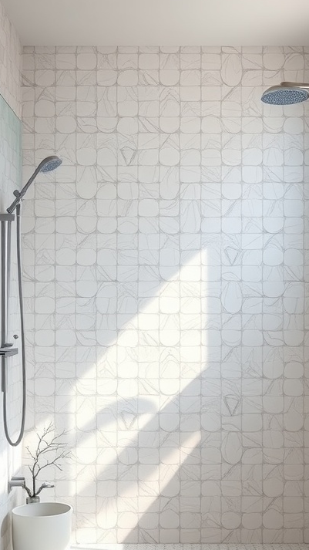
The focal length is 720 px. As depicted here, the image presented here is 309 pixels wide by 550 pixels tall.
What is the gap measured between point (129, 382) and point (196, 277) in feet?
2.08

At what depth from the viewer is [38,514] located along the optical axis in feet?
11.1

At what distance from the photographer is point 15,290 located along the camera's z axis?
3565 millimetres

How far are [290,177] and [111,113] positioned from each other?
3.21 ft

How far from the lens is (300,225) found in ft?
12.2

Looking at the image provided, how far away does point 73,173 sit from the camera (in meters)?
3.73

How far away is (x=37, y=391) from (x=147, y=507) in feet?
2.68

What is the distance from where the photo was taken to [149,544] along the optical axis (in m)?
3.61

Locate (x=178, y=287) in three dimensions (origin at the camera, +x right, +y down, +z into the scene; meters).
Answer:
(0.12, 0.06, 3.70)

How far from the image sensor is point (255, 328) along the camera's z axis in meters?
3.70

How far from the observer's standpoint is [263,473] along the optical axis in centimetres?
365

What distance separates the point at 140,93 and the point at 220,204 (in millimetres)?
706

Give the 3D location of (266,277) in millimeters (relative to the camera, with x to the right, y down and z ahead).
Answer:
(575, 12, 3705)

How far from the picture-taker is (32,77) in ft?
12.4

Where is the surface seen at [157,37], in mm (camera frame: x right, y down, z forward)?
(16, -1190, 3683)

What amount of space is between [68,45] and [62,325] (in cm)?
144

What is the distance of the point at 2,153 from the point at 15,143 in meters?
0.29

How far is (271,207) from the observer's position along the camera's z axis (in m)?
3.72
